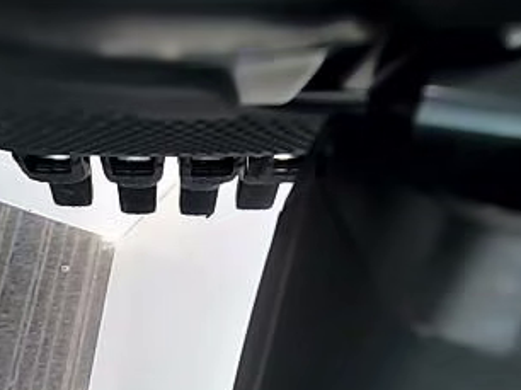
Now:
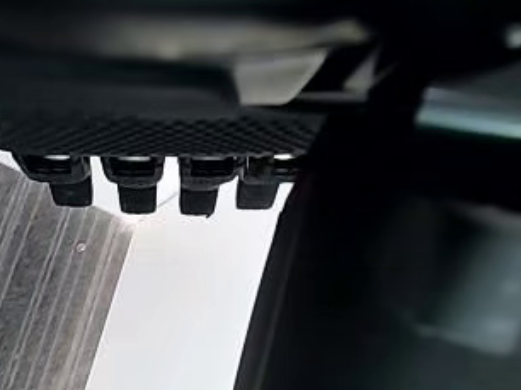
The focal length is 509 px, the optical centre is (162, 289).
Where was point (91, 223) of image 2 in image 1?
[72, 245]
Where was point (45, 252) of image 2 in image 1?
[29, 277]
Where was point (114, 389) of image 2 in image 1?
out of view
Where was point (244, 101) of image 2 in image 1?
on the gripper
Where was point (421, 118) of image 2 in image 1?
on the gripper
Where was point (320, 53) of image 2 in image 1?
on the gripper
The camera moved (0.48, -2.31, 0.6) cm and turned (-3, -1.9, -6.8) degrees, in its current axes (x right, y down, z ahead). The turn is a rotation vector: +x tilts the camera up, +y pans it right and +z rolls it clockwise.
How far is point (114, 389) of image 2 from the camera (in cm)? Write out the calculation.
In image 1: out of view, so can't triangulate
Depth by eye: about 58.3 cm
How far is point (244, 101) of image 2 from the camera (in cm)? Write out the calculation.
In image 1: it moves with the camera, so can't triangulate
Depth by eye: about 5.9 cm
